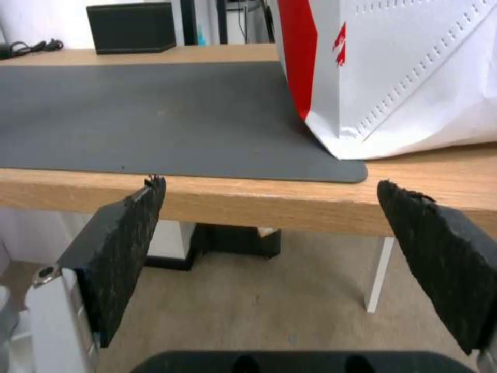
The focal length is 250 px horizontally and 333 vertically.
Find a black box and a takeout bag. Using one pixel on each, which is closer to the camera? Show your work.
Black box: at (140, 27), depth ≈ 69.8 cm
Takeout bag: at (391, 76), depth ≈ 19.6 cm
Compare the depths: 19.6 < 69.8
Closer: takeout bag
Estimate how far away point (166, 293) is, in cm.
112.6
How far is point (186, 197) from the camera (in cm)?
20.4
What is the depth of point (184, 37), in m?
0.981
